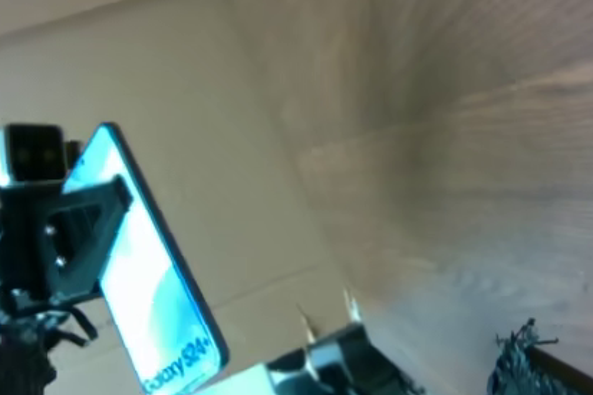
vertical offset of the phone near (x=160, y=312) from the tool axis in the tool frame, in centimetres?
Down 9.3 centimetres

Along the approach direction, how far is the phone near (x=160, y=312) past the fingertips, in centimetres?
12.9 centimetres

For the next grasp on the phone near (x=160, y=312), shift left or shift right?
Left

